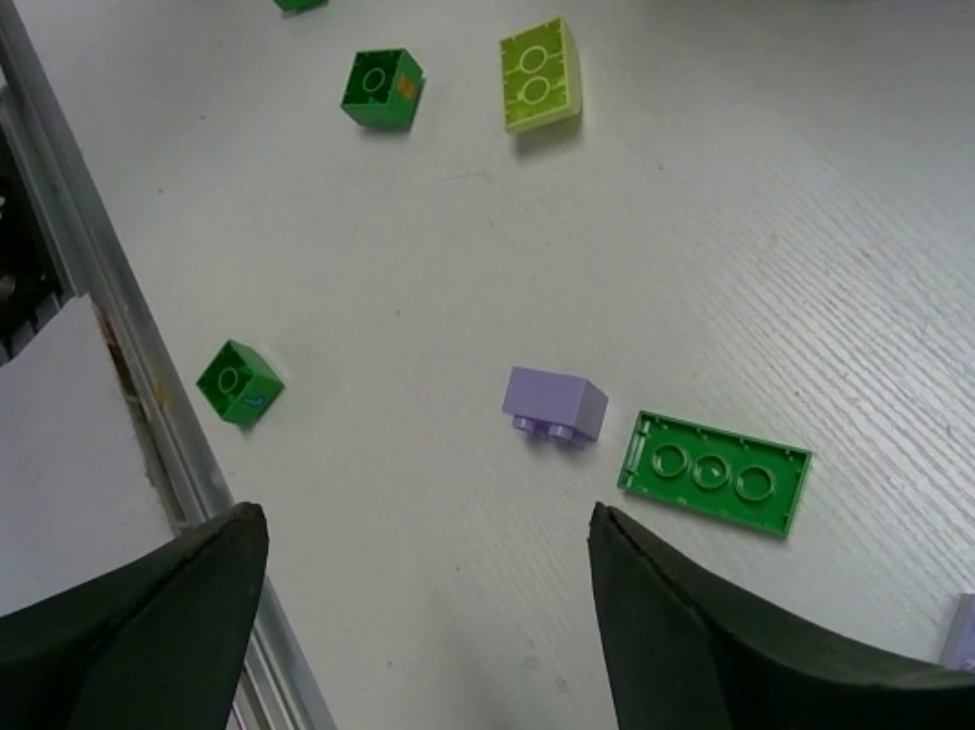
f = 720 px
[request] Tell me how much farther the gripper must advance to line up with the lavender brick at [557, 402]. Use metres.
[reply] Depth-wise, along the approach, the lavender brick at [557, 402] lies in front of the fingers by 0.105 m.
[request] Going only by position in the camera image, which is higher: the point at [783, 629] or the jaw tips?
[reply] In the camera image, the jaw tips appear higher than the point at [783, 629].
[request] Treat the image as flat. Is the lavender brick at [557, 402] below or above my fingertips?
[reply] The lavender brick at [557, 402] appears above the fingertips in the image.
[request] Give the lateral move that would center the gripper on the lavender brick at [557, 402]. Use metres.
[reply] Lining my fingers up with the lavender brick at [557, 402] takes a sideways move of 0.044 m to the right.
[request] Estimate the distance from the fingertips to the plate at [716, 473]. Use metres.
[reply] From the fingertips, the distance to the plate at [716, 473] comes to 0.156 m.
